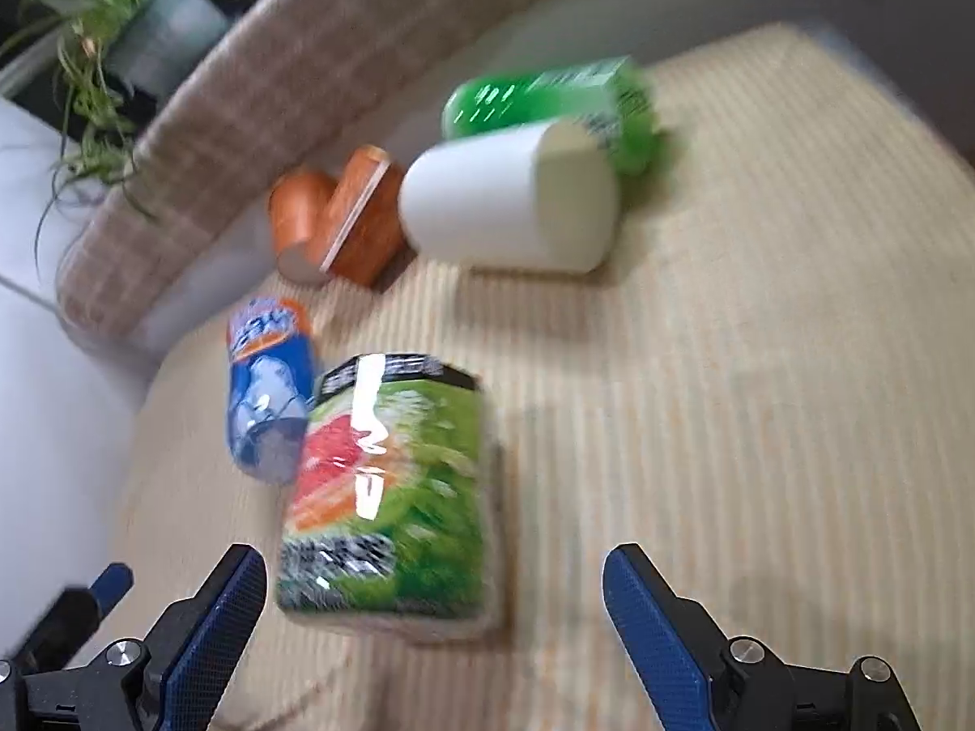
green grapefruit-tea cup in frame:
Y.
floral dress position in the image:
Not in frame.
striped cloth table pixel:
(807, 404)
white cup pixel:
(509, 200)
